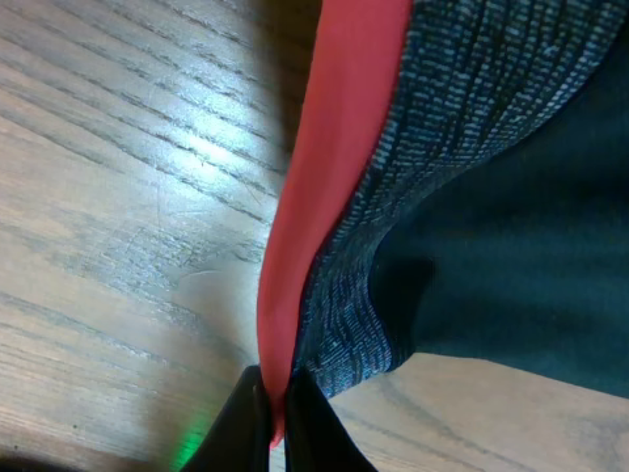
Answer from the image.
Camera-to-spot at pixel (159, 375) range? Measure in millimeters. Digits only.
173
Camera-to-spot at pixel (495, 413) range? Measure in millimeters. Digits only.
185
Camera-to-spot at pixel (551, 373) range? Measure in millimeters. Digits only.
165
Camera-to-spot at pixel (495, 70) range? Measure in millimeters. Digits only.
95
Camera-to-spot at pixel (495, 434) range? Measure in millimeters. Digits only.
193
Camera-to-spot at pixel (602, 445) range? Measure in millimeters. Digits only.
196
